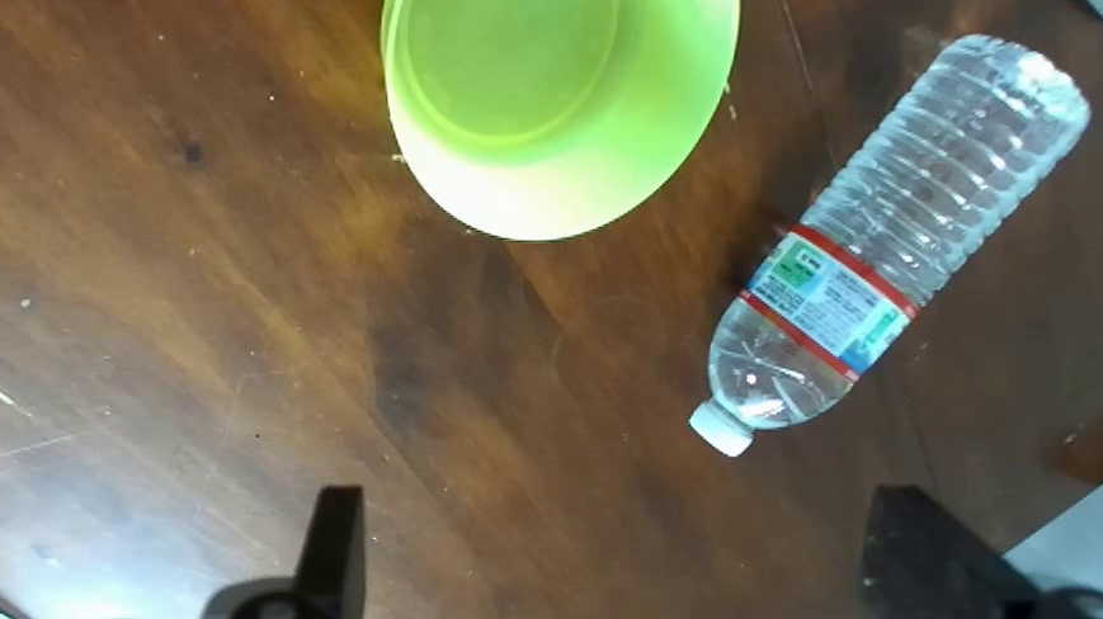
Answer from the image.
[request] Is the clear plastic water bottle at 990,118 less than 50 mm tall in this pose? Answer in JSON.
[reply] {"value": false}
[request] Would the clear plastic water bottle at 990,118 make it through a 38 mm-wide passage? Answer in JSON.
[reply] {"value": false}
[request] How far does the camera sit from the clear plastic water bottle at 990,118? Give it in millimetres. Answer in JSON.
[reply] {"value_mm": 354}
